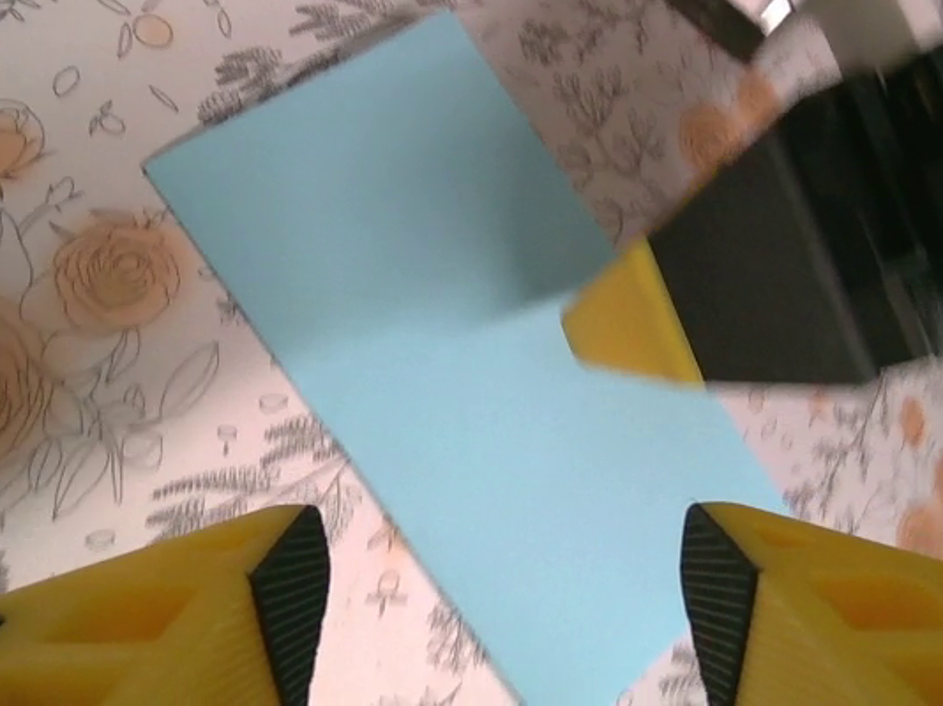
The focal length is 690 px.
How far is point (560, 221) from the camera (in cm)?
23.5
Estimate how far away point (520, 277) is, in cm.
22.2
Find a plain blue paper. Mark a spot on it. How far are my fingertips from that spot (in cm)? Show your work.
Where the fingertips would meet: at (504, 535), depth ≈ 9.4 cm
Plain blue paper: at (398, 233), depth ≈ 20.4 cm
Ahead = object depth - fingertip depth = 20.4 - 9.4 = 11.0 cm
Right of the fingertips ≈ -2.9 cm
Down from the fingertips ≈ -4.9 cm
Distance = sqrt(ahead^2 + right^2 + down^2) = sqrt(11.0^2 + (-2.9)^2 + (-4.9)^2) = 12.4 cm
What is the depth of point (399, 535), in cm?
18.8
